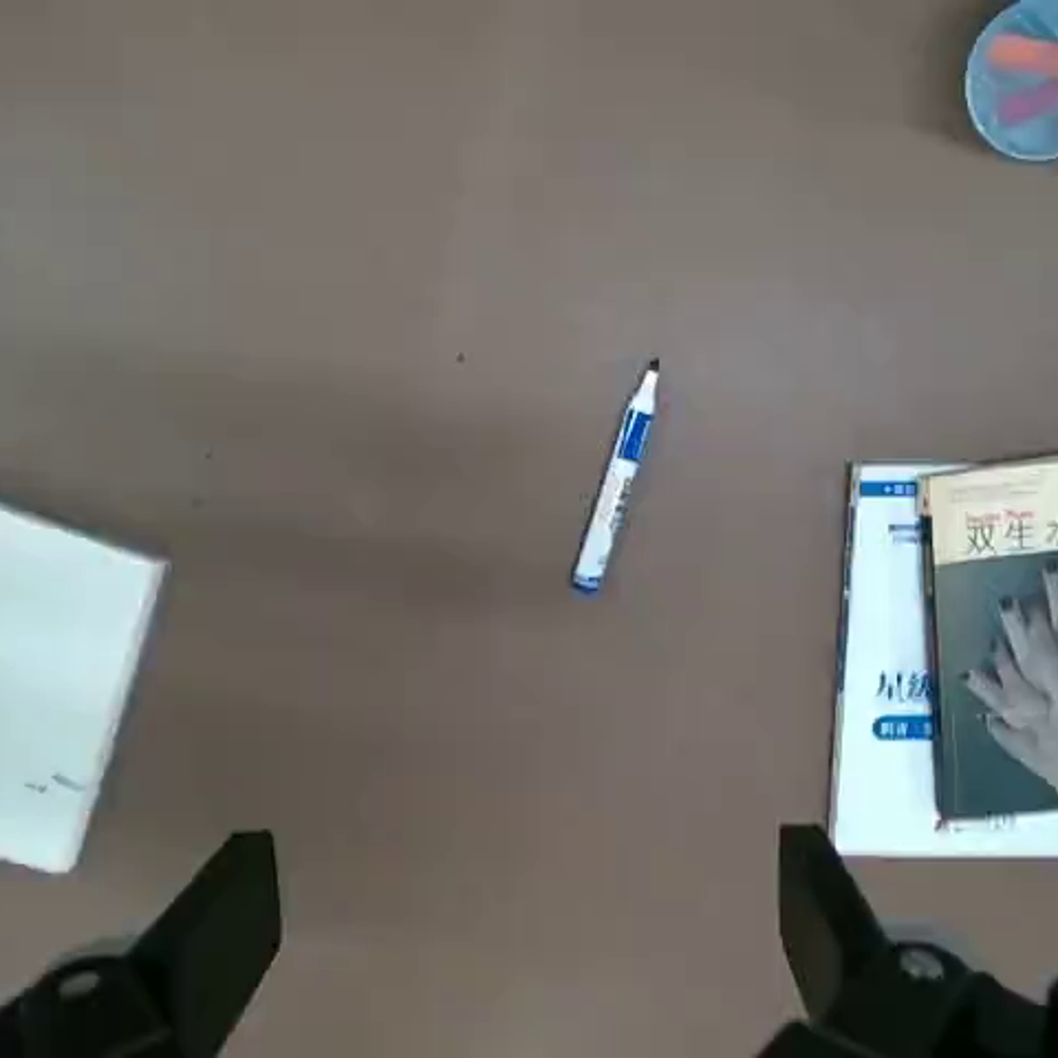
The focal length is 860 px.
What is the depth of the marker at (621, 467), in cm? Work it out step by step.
Actual span ≈ 13.7 cm
Endpoints: (583, 592), (655, 360)
Apparent span = √((655 - 583)² + (592 - 360)²) = 243 px
Distance from the camera = focal length · actual span / apparent span = 860 · 13.7 / 243 = 48.5 cm
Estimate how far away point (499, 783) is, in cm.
52.1
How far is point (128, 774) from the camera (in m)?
0.518
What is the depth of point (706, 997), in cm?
54.5
